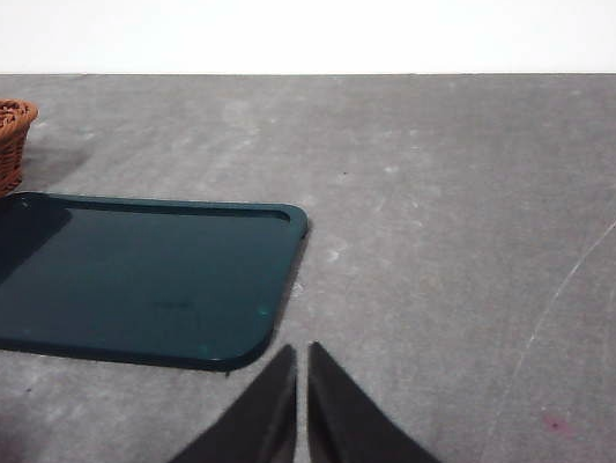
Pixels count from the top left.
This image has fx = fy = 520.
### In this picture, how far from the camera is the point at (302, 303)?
about 31.8 cm

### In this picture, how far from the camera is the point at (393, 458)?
about 7.5 cm

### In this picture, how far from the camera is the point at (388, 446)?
about 7.8 cm

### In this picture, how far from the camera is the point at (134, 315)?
about 31.2 cm

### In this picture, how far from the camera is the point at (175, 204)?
about 42.2 cm

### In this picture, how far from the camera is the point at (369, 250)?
about 36.2 cm

